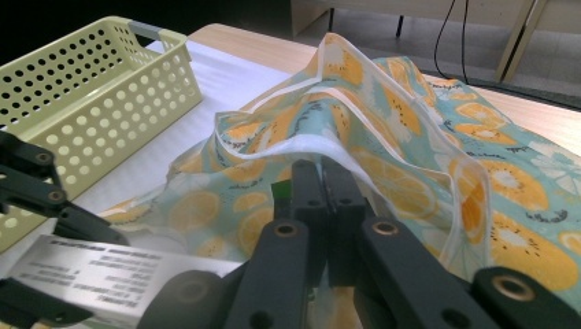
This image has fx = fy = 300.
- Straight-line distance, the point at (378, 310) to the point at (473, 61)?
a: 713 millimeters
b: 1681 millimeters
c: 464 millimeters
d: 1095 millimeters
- b
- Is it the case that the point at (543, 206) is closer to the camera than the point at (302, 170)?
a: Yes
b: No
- b
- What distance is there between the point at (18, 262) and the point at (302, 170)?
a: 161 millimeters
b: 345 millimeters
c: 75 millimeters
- a
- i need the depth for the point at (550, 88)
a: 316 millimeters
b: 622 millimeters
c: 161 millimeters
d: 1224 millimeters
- d
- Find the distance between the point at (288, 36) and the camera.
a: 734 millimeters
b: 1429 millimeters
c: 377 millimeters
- b
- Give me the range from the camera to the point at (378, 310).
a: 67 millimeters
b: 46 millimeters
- a
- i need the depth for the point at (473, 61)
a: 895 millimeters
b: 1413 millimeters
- b
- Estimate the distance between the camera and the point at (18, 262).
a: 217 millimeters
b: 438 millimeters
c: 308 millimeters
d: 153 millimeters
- d
